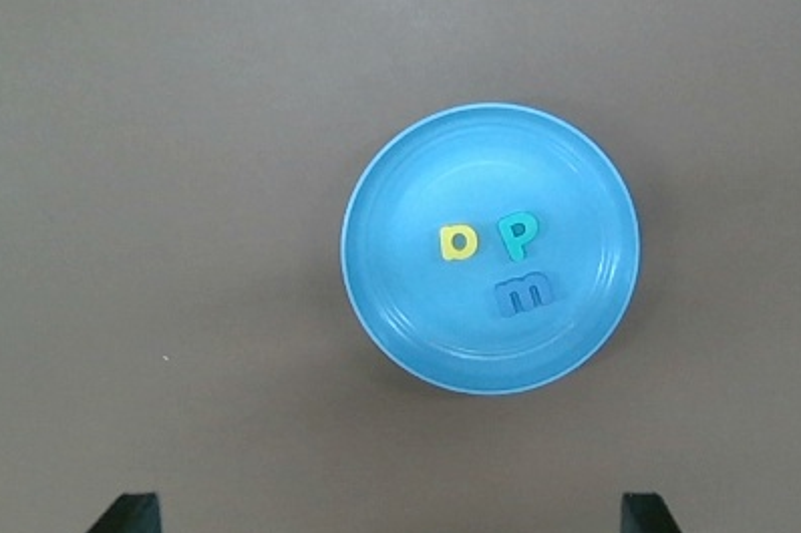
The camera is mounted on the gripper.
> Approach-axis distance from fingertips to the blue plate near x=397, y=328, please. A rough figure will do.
Approximately 37 cm.
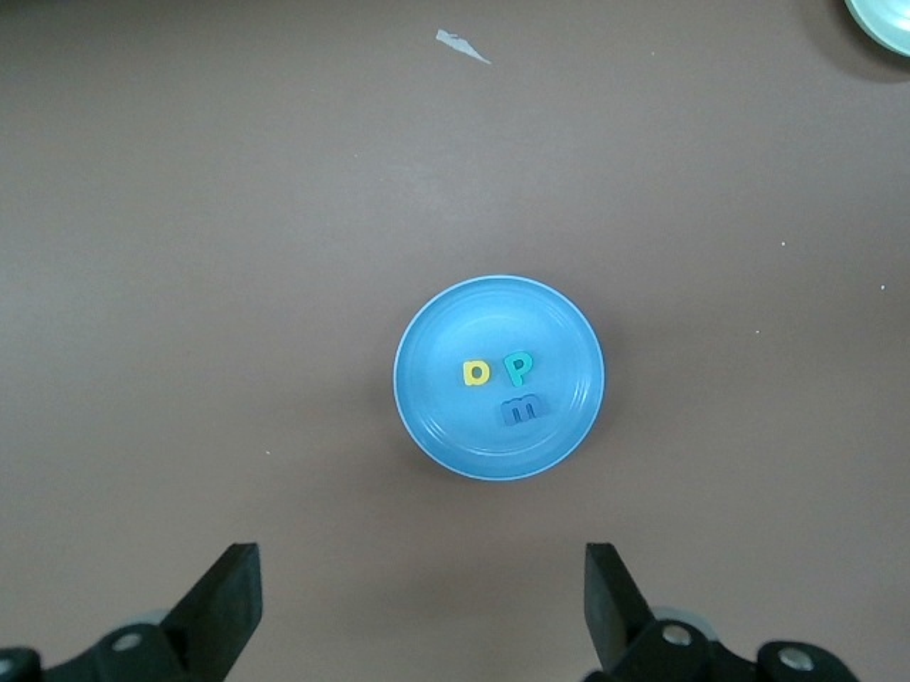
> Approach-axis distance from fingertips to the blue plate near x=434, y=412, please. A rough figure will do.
Approximately 37 cm.
